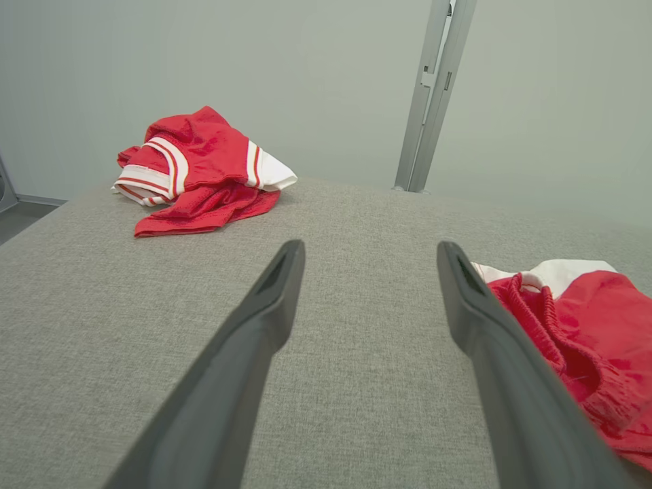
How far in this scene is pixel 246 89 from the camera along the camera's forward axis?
689 millimetres

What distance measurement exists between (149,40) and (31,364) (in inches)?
26.49

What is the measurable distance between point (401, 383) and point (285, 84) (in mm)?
638

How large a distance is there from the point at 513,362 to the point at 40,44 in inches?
38.46

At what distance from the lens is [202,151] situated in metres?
0.37

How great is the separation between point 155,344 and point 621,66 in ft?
2.87

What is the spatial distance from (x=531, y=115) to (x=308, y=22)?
1.598 ft

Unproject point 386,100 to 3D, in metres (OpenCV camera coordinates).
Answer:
(0.124, -0.299, 0.666)

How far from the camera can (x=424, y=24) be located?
0.58 meters

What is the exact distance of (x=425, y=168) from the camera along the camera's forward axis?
0.74 metres

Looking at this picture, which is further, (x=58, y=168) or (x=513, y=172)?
(x=58, y=168)

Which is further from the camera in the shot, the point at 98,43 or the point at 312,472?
the point at 98,43

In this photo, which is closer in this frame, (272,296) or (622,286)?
(272,296)

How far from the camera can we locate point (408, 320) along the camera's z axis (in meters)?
0.25

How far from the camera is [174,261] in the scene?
29.0 centimetres

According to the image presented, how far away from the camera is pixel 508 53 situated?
0.59 meters

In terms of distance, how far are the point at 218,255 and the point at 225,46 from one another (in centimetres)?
54.0

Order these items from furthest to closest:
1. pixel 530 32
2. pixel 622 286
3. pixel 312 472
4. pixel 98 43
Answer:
pixel 98 43 → pixel 530 32 → pixel 622 286 → pixel 312 472

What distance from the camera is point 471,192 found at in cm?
75.2

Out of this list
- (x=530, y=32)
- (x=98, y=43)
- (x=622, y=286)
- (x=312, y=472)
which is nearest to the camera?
(x=312, y=472)

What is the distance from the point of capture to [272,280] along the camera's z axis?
0.292 feet

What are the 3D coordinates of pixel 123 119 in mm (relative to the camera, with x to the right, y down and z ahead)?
(-443, -277, 755)

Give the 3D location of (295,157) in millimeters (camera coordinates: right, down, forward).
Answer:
(-68, -200, 759)
